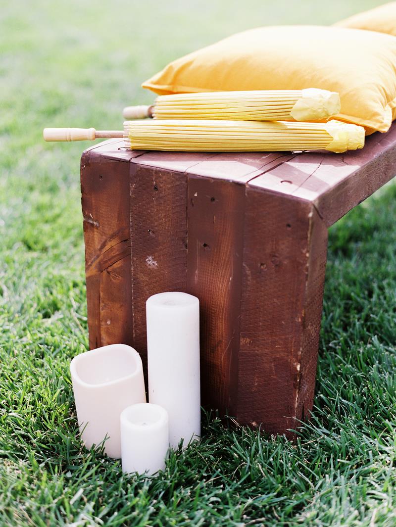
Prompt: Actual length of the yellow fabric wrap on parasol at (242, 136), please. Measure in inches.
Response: It comes to about 15.0in.

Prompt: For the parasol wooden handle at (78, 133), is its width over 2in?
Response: no

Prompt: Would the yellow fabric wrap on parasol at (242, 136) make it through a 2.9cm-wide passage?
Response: no

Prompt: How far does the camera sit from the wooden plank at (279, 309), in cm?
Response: Depth: 136.8cm.

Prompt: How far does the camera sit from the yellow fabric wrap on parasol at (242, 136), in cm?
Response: Depth: 145.1cm.

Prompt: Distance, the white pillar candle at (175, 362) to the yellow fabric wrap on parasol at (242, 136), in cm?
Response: ~37.4cm

